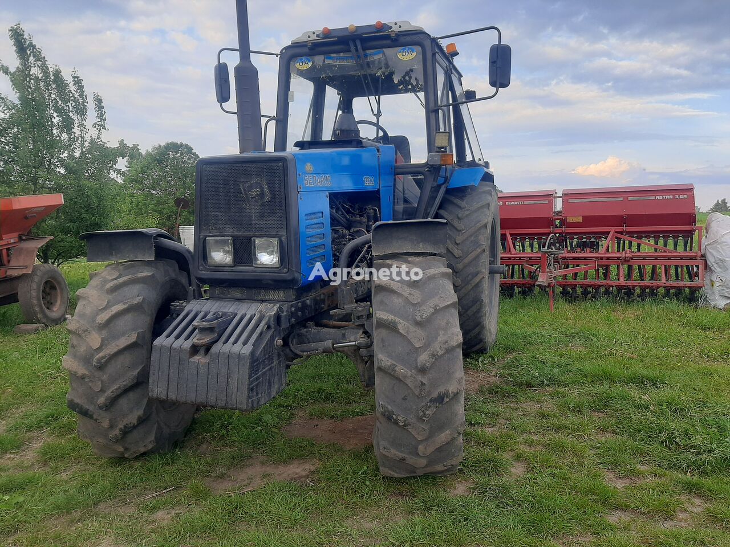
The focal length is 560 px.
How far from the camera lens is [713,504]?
286 cm

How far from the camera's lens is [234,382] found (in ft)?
9.61

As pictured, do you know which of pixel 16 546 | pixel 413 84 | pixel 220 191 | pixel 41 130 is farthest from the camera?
pixel 41 130

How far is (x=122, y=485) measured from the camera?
3.18 meters

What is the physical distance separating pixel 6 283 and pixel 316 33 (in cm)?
557

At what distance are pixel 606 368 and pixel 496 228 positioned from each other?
6.02ft

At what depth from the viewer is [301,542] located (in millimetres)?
2602

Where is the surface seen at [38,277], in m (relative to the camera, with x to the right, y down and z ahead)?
(-4.30, 0.05, 7.40)

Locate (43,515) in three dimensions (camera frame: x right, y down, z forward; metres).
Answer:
(-1.67, 1.26, 2.92)

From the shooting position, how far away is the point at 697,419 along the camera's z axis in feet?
12.3

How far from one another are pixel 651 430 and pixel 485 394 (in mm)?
1221

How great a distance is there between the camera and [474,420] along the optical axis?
3.90 m

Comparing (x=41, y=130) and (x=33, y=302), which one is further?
(x=41, y=130)

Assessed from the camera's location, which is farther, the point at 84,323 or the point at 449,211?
the point at 449,211

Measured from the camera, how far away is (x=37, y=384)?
16.6ft

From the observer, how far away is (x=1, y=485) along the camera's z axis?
127 inches

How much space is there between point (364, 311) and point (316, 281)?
48cm

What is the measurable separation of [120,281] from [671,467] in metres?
3.38

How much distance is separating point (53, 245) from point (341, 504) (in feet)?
26.6

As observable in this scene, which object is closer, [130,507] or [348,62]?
[130,507]

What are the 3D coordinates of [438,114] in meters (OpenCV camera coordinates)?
(0.59, -1.28, 4.51)

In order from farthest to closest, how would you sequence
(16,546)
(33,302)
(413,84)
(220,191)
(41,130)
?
(41,130), (33,302), (413,84), (220,191), (16,546)

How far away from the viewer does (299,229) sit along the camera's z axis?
3.34 metres
